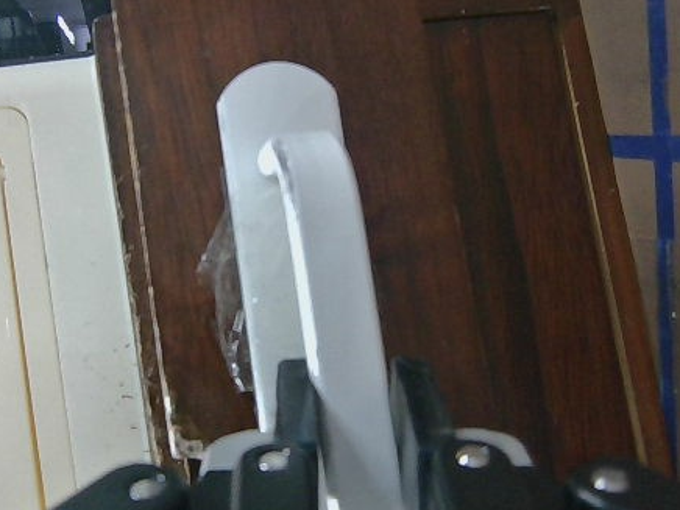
the long white bar handle located at x=322, y=290 depth (from camera) ... 14.5 centimeters
the point at x=644, y=133 z distance from camera ... 29.2 centimeters
the point at x=331, y=30 depth value ... 18.5 centimeters
camera range to the point at x=563, y=13 ... 31.1 centimeters
farther object (the point at x=509, y=123 | the point at x=434, y=155) ... The point at x=509, y=123
closest between the point at x=546, y=417 and the point at x=223, y=16 ... The point at x=223, y=16
the long white bar handle located at x=322, y=290 → the point at x=509, y=123 length ... 18.6 centimeters
